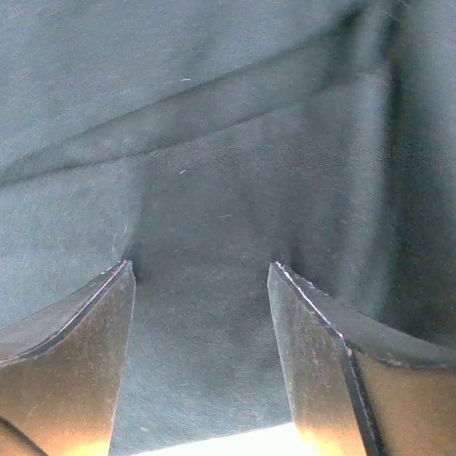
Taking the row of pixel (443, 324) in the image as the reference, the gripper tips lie above it.
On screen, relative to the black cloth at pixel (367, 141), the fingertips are lower.
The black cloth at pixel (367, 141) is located 7.1 cm from the end effector's fingertips.
